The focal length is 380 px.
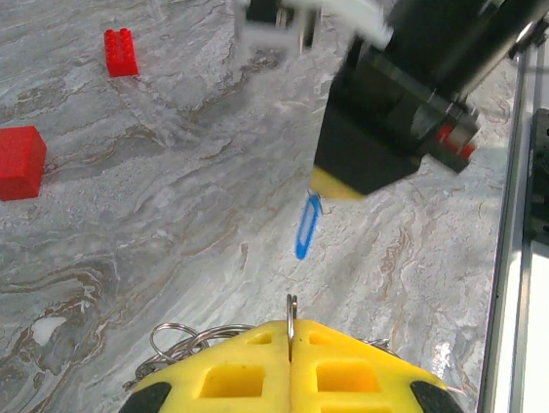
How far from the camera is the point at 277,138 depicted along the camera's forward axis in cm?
39.6

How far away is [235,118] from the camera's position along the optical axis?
409 mm

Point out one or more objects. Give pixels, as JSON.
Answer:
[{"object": "keyring", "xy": [175, 339]}]

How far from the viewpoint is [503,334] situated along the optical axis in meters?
0.290

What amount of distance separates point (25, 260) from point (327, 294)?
0.236 metres

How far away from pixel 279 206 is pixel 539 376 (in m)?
0.237

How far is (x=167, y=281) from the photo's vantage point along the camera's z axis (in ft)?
0.974

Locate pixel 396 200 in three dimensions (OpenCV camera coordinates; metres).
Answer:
(0.115, -0.006, 0.359)

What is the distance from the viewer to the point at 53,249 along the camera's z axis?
0.306 meters

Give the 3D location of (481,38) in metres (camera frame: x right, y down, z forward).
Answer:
(0.086, -0.070, 0.154)

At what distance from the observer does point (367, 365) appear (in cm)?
7.0

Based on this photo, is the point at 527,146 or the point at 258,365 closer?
the point at 258,365

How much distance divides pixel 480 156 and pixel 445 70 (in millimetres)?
280

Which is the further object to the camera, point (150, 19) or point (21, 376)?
point (150, 19)

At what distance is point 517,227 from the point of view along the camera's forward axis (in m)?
0.352

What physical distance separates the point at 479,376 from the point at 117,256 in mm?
285

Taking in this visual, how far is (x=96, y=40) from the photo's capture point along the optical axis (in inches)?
18.71

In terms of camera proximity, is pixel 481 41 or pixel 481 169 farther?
pixel 481 169
